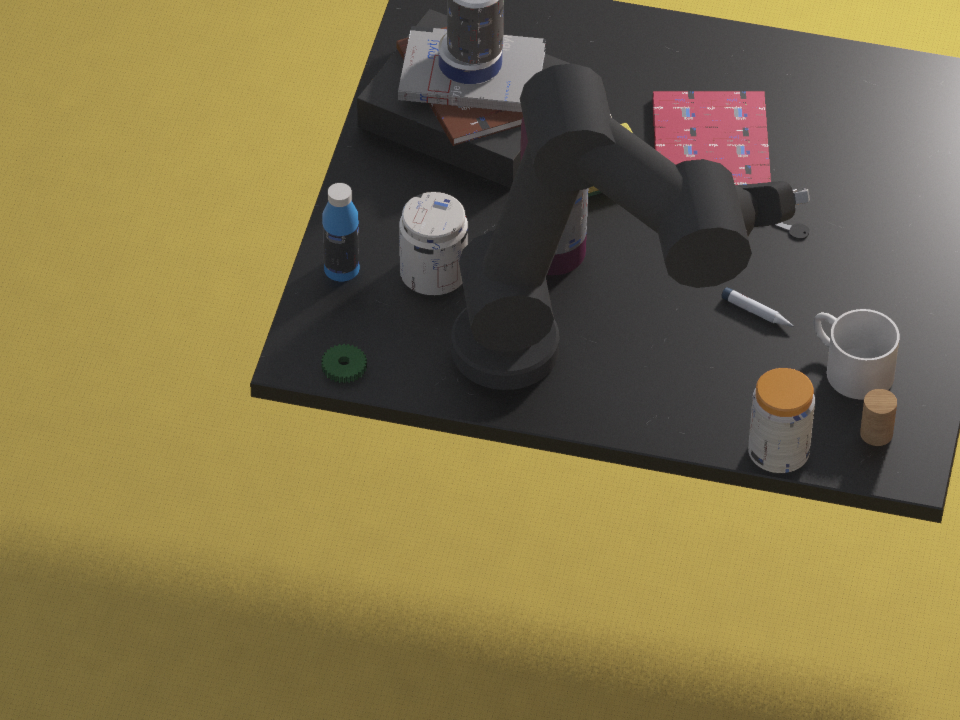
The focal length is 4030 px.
Does the gap between the lens and the key at x=795, y=230 exceed 10 m? no
Tell me the distance from the viewpoint to the mug at x=860, y=351. about 5.14 m
Work out how far the bottle at x=340, y=234 is from the camera's viewpoint. about 5.15 m
The jar at x=432, y=243 to the bottle at x=340, y=234, how far? about 0.12 m
